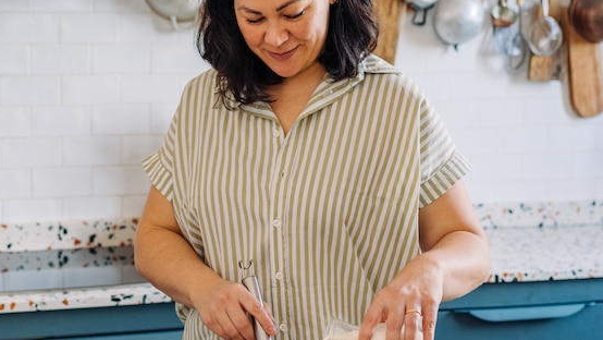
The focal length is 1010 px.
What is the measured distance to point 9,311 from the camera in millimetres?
2122

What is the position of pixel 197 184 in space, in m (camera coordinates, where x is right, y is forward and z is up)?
(-0.16, 1.53, -0.02)

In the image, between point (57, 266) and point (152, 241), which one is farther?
point (57, 266)

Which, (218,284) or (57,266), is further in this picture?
(57,266)

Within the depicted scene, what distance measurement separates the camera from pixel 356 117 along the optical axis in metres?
1.49

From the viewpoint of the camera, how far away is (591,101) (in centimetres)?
318

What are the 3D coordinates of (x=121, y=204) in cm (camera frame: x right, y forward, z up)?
(-51, 282, -10)

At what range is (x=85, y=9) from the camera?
9.06ft

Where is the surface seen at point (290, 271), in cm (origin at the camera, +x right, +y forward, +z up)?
(-2, 147, -15)

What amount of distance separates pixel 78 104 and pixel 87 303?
783mm

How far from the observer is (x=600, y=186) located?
10.6ft

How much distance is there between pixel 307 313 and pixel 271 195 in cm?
18

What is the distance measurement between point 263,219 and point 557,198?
1922 millimetres

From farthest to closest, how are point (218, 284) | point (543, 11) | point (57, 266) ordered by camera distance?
1. point (543, 11)
2. point (57, 266)
3. point (218, 284)

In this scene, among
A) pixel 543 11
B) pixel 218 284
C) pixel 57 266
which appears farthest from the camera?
pixel 543 11

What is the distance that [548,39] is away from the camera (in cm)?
309

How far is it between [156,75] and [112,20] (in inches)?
7.6

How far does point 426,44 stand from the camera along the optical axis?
9.98 feet

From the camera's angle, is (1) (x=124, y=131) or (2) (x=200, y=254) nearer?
(2) (x=200, y=254)

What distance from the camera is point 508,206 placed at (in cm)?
312

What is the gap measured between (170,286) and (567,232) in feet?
6.08

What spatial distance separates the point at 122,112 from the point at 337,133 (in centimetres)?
143

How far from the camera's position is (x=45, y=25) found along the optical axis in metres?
2.74
